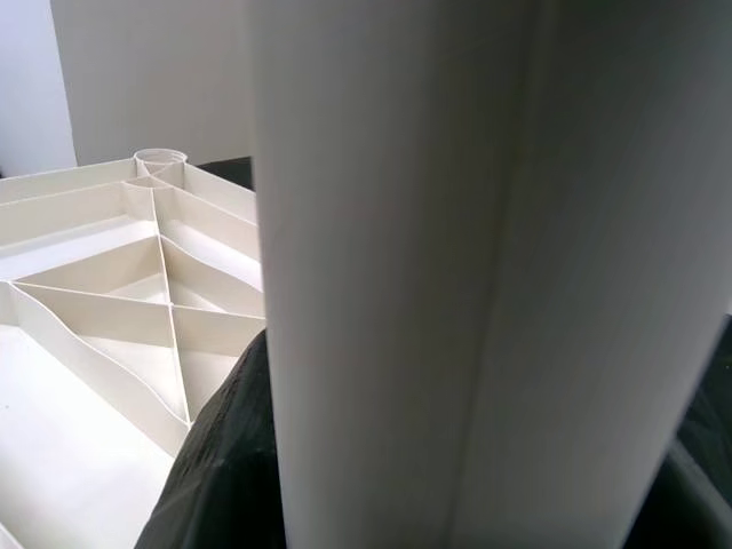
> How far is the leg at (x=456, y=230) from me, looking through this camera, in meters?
0.044 m
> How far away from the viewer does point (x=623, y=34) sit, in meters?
0.038 m
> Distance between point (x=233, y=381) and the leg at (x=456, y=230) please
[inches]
1.7 in
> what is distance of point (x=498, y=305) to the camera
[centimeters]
4.6 cm
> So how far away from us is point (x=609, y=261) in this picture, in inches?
1.8 in
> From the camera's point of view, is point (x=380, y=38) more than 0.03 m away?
Yep
